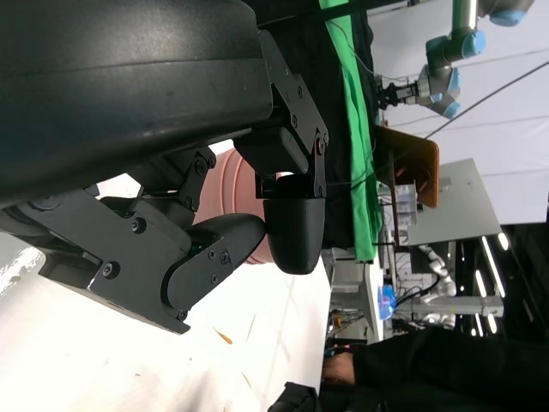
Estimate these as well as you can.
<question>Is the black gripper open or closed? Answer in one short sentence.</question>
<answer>The gripper looks closed or nearly closed, with its fingertips close together.</answer>
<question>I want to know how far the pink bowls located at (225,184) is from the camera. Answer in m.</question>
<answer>0.29</answer>
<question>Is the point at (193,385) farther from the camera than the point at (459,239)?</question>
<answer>No</answer>
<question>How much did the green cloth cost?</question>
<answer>I can't tell the price of the green cloth from a photo.</answer>
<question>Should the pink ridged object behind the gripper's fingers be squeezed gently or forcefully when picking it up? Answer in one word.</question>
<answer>Gently</answer>
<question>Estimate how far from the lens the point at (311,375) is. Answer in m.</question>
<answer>0.67</answer>
